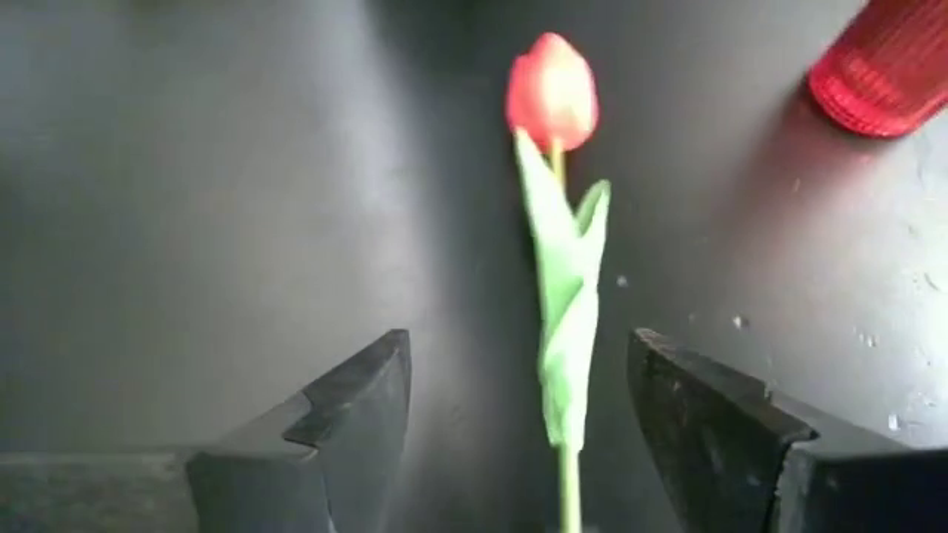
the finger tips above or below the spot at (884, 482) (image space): Above.
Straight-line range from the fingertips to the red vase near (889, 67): 199 mm.
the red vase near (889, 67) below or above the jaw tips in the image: Above.
